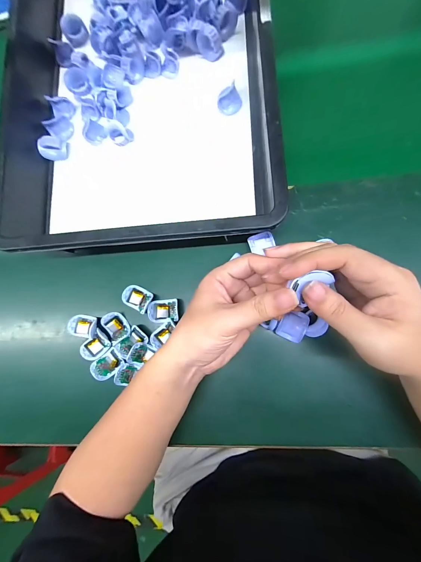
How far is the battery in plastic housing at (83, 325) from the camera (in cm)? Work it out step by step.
Opposite edges: (66, 326), (96, 326)
Actual size ≈ 4.2 cm
Size in the image = 96 − 66 = 30 px
Focal length ≈ 250 px
Distance from the camera = focal length × actual size ÷ size in the image = 250 × 4.2 ÷ 30 = 35.0 cm
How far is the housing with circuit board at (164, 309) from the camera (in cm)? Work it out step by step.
Opposite edges: (147, 310), (178, 310)
Actual size ≈ 4.3 cm
Size in the image = 178 − 147 = 31 px
Distance from the camera = focal length × actual size ÷ size in the image = 250 × 4.3 ÷ 31 = 34.7 cm
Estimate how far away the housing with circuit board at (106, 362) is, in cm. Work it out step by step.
Opposite edges: (91, 375), (119, 354)
Actual size ≈ 4.7 cm
Size in the image = √((119 − 91)² + (375 − 354)²) = 35 px
Distance from the camera = focal length × actual size ÷ size in the image = 250 × 4.7 ÷ 35 = 33.6 cm
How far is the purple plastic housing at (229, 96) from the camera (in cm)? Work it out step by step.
Opposite edges: (232, 81), (232, 115)
Actual size ≈ 4.9 cm
Size in the image = 115 − 81 = 34 px
Distance from the camera = focal length × actual size ÷ size in the image = 250 × 4.9 ÷ 34 = 36.0 cm
